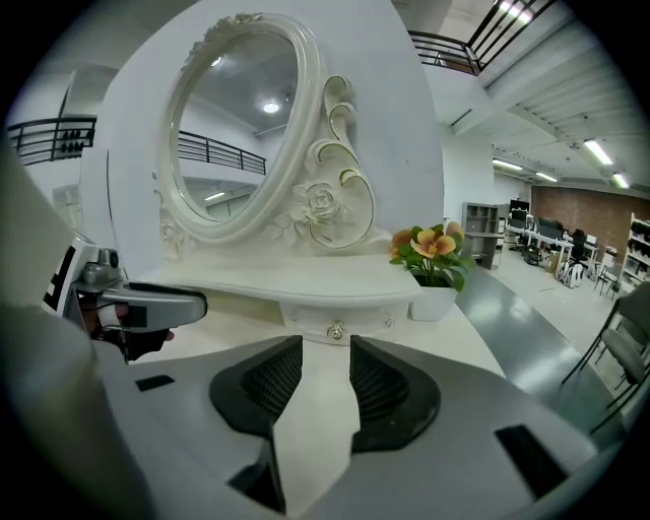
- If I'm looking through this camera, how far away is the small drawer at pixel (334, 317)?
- Around 173mm
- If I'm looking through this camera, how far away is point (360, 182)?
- Around 221mm
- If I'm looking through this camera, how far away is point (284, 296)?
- Around 166mm
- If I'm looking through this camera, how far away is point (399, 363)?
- Around 63mm
